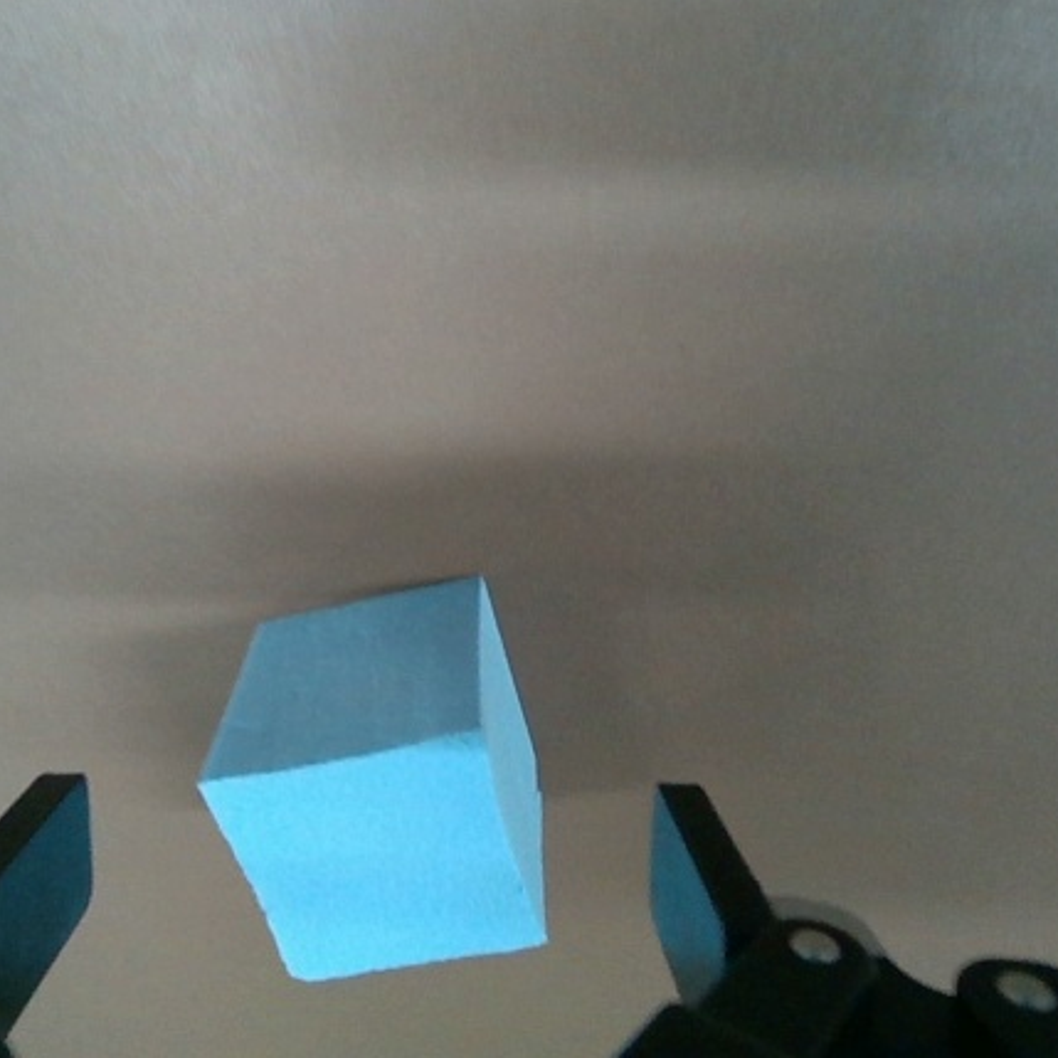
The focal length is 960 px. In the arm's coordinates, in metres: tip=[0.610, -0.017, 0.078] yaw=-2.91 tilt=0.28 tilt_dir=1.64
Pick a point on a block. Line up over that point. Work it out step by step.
Block: pixel (376, 800)
Where the gripper would land: (385, 741)
Gap right in the picture ≈ -0.003 m
Gap up in the picture ≈ -0.011 m
Picture right, in the arm's axes = (cos(yaw), sin(yaw)) = (cos(-2.91), sin(-2.91)) = (-0.973, -0.230)
Picture up, in the arm's axes = (-sin(yaw), cos(yaw)) = (0.230, -0.973)
Move = gap right · picture right + gap up · picture up = -0.003 · (-0.973, -0.230) + (-0.011) · (0.230, -0.973) = (0.000, 0.011) m
New position = tip + move = (0.610, -0.017) + (0.000, 0.011) = (0.610, -0.006) m
Distance to move = √(0.000² + 0.011²) = 0.011 m
Lined up before moving (within 0.02 m)? 0.011 < 0.02, so yes
